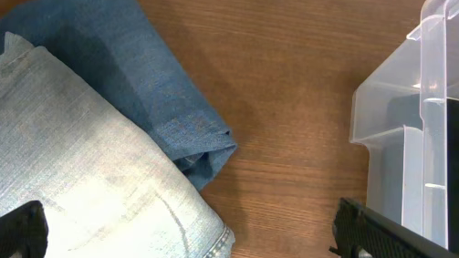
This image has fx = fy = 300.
Query: Pushing the container at <430, 73> from its right side in the image, would it travel toward the edge or the middle of the photo?
Result: the middle
Query: Where should a robot be, left or right of the blue cloth at <85, 20>, to push it away from the side edge of the picture it's nearest?
Result: left
